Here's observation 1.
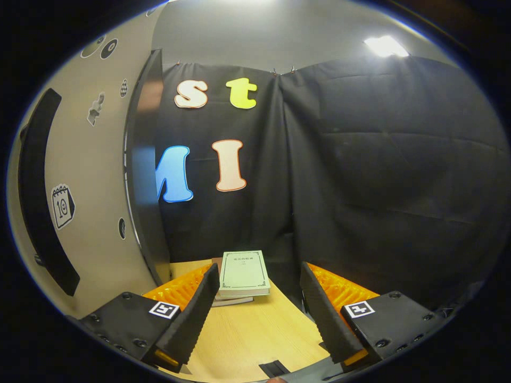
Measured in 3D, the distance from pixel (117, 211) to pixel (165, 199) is 53 cm.
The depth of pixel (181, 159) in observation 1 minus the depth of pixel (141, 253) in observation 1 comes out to 45 cm.
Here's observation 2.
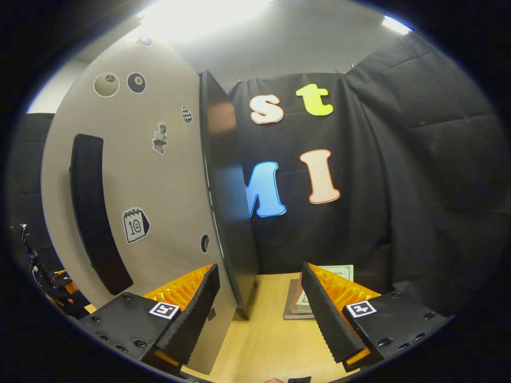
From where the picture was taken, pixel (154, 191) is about 22 cm away.
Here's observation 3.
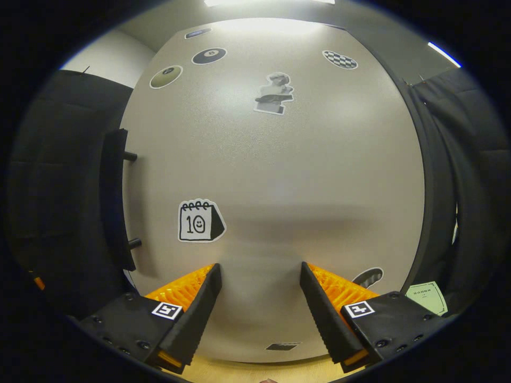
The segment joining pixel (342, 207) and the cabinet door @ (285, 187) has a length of 6 cm.
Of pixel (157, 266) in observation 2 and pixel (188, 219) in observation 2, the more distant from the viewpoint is pixel (188, 219) in observation 2.
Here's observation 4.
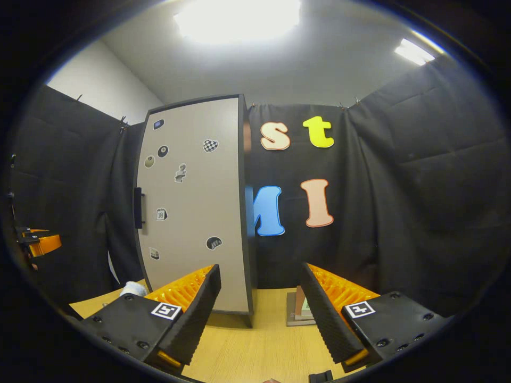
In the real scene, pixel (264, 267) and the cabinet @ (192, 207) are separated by 65 cm, point to point.
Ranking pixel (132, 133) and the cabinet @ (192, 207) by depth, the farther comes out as pixel (132, 133).
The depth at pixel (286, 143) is 102 cm.
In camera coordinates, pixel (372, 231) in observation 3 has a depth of 14 cm.
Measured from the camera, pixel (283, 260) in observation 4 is 86 cm away.
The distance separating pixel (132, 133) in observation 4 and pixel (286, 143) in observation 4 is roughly 101 cm.
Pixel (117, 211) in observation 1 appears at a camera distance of 25 cm.
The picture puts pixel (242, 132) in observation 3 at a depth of 15 cm.
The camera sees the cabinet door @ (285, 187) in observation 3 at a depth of 14 cm.
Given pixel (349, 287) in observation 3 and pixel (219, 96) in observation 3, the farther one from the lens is pixel (219, 96) in observation 3.
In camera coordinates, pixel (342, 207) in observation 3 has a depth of 14 cm.
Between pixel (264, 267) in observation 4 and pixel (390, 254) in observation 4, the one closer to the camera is pixel (390, 254) in observation 4.
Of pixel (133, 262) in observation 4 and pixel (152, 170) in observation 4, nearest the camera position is pixel (152, 170) in observation 4.
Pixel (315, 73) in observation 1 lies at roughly 71 cm from the camera.
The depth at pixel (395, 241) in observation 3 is 14 cm.
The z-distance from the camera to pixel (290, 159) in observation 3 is 14 cm.
